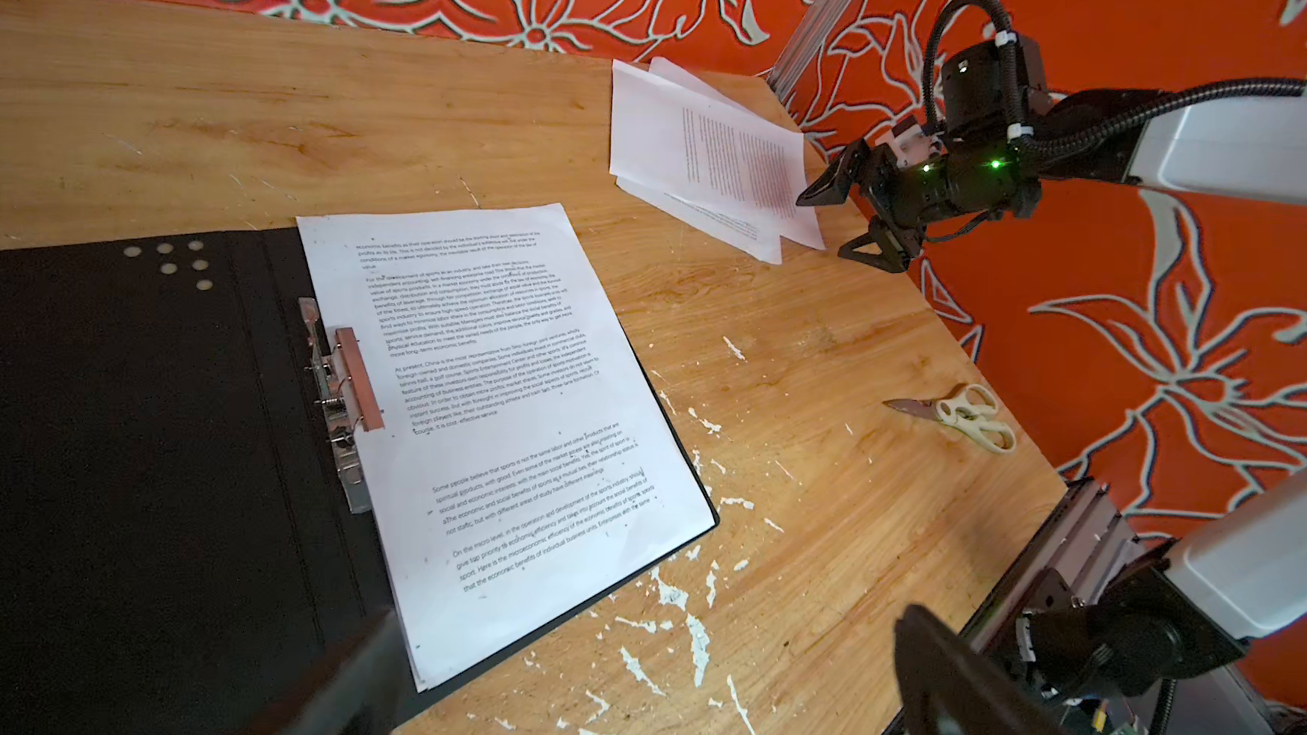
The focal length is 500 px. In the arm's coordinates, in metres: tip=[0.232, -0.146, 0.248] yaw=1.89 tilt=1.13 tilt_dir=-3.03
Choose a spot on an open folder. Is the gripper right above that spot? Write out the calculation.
Open folder: pixel (112, 419)
Where the gripper would land: (463, 699)
Offset right in the picture ~ -0.202 m
Offset up in the picture ~ 0.113 m
Picture right, in the arm's axes = (cos(yaw), sin(yaw)) = (cos(1.89), sin(1.89)) = (-0.314, 0.949)
Picture up, in the arm's axes = (-sin(yaw), cos(yaw)) = (-0.949, -0.314)
Move = offset right * picture right + offset up * picture up = -0.202 * (-0.314, 0.949) + 0.113 * (-0.949, -0.314) = (-0.044, -0.227) m
Target = tip + move = (0.232, -0.146) + (-0.044, -0.227) = (0.188, -0.373) m
Distance to move = sqrt((-0.044)**2 + (-0.227)**2) = 0.231 m
Lined up (within 0.02 m)? 0.231 >= 0.02, so no
